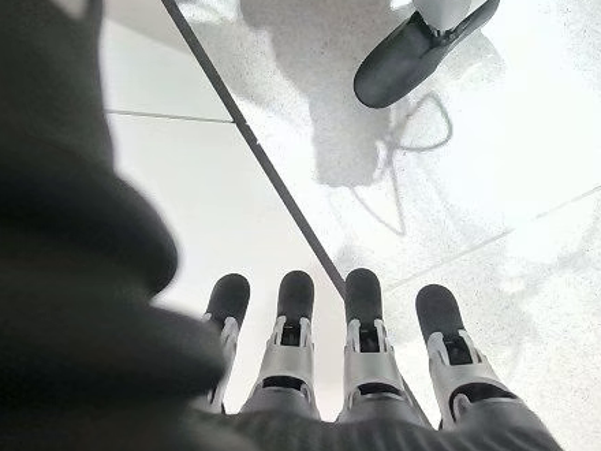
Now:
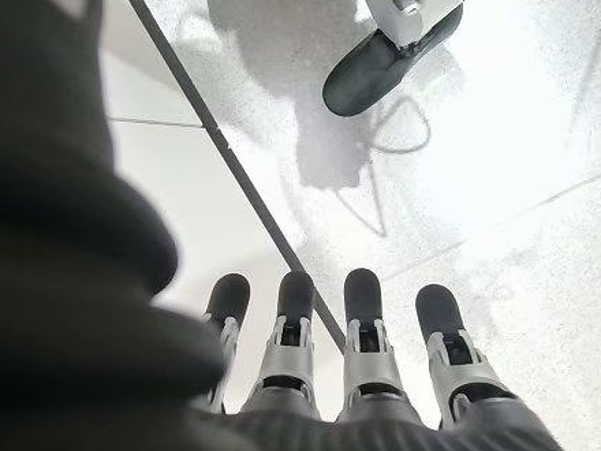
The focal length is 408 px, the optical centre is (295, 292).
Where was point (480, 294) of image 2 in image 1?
[518, 290]
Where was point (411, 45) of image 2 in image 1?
[448, 32]
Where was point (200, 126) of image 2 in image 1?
[230, 121]
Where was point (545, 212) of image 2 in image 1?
[590, 203]
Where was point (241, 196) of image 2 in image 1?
[271, 192]
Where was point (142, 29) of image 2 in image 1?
[172, 26]
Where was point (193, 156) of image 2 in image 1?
[224, 152]
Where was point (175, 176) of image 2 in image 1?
[208, 173]
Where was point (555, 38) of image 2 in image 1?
[600, 20]
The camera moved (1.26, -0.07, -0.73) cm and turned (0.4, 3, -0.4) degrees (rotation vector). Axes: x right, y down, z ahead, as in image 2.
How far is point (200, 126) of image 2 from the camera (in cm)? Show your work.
In image 1: (230, 121)
Lens distortion: small
With the camera's turn undone = (230, 121) rotated by (-0.4, -3, 0.4) degrees = (209, 122)
Shift in x = 209 - 200 = 9 px, too small to triangulate
Estimated depth ~ 49.8 cm
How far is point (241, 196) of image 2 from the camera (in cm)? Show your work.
In image 1: (271, 192)
Lens distortion: small
With the camera's turn undone = (271, 192) rotated by (-0.4, -3, 0.4) degrees = (250, 194)
Shift in x = 250 - 241 = 9 px, too small to triangulate
Estimated depth ~ 51.2 cm
